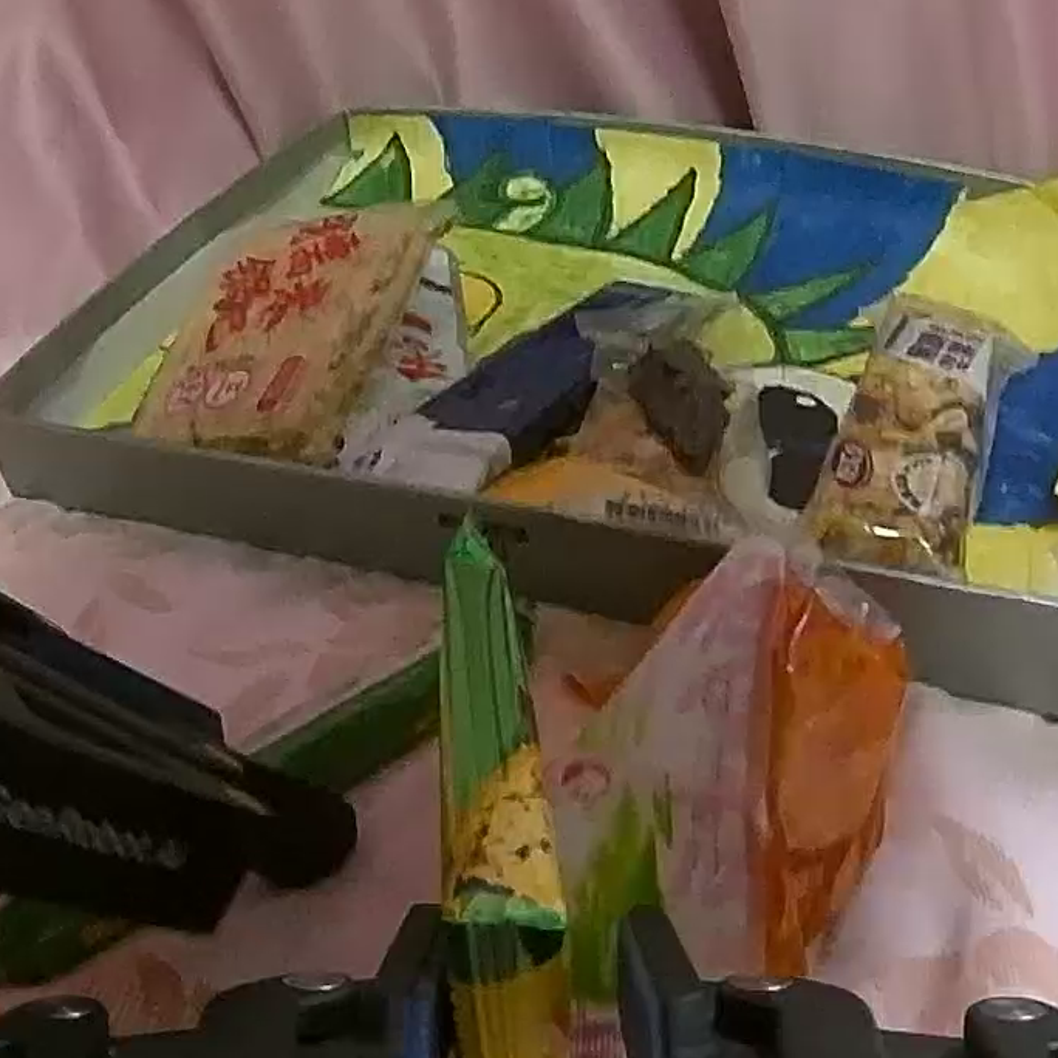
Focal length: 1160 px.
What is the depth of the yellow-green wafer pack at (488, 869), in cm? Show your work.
True size ≈ 1.2 cm
Edges: (443, 873), (559, 863)
Apparent size = √((559 − 443)² + (873 − 863)²) = 116 px
Distance = focal length × true size / apparent size = 1160 × 1.2 / 116 = 12.0 cm
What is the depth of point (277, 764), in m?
0.218
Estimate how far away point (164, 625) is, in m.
0.272
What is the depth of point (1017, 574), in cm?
27.2
